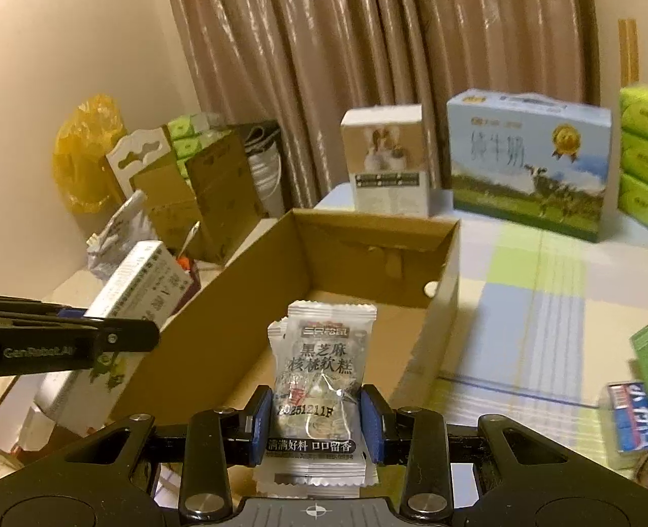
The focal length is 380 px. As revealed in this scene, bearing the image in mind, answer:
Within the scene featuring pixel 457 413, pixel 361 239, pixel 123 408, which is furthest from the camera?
pixel 361 239

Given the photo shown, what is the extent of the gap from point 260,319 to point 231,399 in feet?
0.33

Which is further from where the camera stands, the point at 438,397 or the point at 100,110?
the point at 100,110

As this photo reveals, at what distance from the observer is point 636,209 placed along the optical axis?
525 millimetres

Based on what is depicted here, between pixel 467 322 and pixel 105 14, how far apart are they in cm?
193.5

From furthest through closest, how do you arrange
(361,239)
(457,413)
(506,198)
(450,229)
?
(506,198), (361,239), (450,229), (457,413)

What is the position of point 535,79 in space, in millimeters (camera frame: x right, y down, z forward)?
(795, -718, 1159)

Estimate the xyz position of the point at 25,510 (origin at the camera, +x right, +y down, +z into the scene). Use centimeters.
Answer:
(-5.0, 3.9, 3.8)

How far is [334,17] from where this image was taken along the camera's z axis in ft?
4.36

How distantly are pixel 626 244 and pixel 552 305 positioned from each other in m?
0.24

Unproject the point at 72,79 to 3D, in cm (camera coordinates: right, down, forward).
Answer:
(-107.8, -83.8, 124.6)

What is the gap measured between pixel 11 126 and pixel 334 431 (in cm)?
166.1

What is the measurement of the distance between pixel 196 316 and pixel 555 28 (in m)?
1.48

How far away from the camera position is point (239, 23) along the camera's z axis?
4.896 feet

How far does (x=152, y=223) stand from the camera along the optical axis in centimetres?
123.4

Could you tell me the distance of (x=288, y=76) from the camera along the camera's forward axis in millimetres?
1520

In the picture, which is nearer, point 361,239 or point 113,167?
point 361,239

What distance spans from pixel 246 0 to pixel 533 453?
1.83 meters

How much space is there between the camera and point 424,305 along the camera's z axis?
18.15 inches

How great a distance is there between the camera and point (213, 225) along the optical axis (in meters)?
1.24

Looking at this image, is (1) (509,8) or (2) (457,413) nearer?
(2) (457,413)

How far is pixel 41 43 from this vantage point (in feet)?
3.46

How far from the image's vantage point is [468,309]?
45.4 cm
